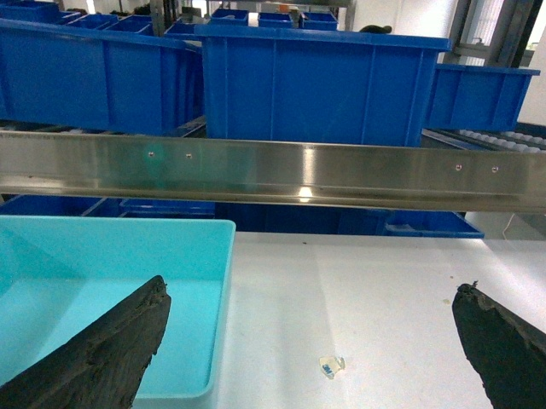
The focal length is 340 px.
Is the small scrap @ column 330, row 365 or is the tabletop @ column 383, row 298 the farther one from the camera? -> I'd go with the tabletop.
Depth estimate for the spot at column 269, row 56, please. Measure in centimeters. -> About 46.6 cm from the camera.
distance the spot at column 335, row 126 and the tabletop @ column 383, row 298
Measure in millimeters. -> Straight line: 260 mm.
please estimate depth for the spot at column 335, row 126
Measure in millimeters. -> Approximately 512 mm.
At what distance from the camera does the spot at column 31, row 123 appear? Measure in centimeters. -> Looks like 68.0 cm.
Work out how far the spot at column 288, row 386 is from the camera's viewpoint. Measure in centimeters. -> About 35.7 cm.
